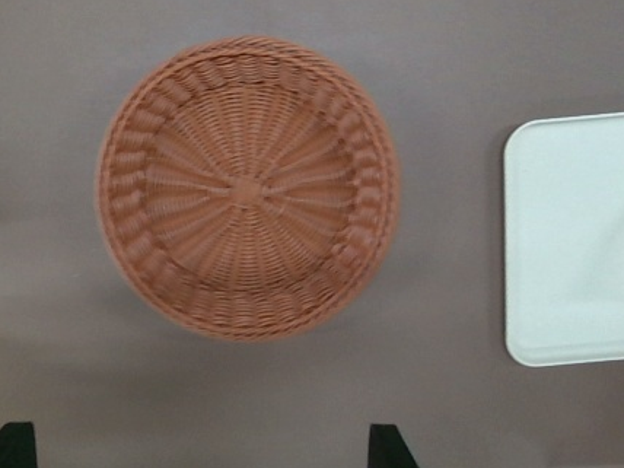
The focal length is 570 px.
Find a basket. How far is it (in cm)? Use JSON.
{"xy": [248, 185], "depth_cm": 58.2}
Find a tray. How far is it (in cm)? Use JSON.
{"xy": [580, 258], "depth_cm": 59.9}
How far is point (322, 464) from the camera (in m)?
0.65
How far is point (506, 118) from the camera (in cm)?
57.8
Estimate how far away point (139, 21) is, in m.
0.57
